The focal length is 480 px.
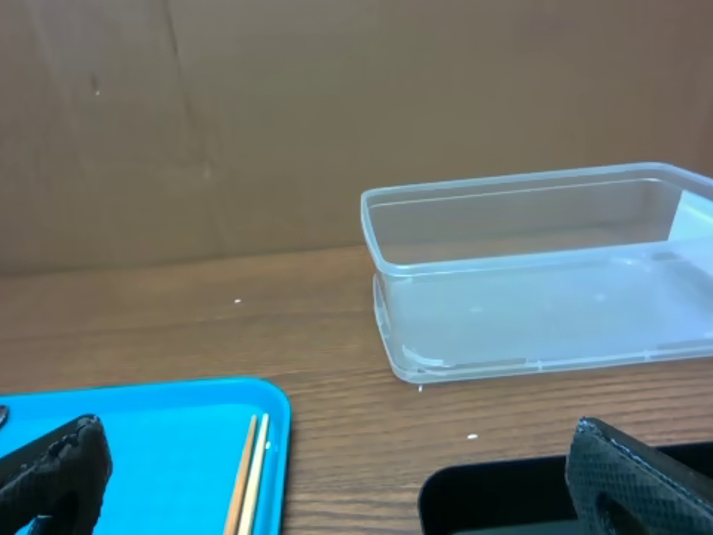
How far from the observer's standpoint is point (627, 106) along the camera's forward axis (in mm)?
561

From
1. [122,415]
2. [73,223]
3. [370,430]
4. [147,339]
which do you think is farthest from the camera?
[73,223]

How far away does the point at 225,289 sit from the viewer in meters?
0.56

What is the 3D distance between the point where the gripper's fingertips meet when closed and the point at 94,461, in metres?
0.05

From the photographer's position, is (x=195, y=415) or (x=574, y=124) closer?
(x=195, y=415)

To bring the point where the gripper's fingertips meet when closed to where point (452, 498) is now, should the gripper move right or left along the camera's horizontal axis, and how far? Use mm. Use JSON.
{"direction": "right", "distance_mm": 55}

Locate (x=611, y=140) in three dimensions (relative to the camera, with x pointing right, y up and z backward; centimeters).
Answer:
(30.1, 15.1, -58.1)

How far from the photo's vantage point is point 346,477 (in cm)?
30.8

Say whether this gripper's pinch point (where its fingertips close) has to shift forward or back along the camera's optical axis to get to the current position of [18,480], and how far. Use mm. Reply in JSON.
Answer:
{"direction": "back", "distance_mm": 27}

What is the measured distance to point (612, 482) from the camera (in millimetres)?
82

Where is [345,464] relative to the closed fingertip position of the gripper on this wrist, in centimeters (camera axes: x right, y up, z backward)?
(-0.3, -9.6, -22.3)

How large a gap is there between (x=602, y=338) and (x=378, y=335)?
18.4cm

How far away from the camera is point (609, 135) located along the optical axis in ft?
1.90

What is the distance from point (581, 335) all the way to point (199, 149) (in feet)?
1.47

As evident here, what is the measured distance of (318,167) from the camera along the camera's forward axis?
581 mm

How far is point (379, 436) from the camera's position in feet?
1.11

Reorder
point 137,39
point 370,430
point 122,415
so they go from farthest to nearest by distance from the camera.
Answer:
1. point 137,39
2. point 122,415
3. point 370,430

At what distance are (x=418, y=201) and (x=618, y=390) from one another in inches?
9.33

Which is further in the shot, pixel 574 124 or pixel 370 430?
pixel 574 124

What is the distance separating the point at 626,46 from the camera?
0.53m

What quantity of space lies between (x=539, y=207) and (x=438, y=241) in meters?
0.11

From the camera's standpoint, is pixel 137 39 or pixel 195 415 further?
pixel 137 39

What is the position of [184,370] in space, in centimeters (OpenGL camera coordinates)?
(-15.2, -9.2, -42.1)

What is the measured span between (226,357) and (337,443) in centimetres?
15.1

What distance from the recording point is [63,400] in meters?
0.38

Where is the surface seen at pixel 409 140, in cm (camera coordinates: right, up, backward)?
(6.1, 14.9, -57.0)

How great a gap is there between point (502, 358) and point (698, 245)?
0.15 meters
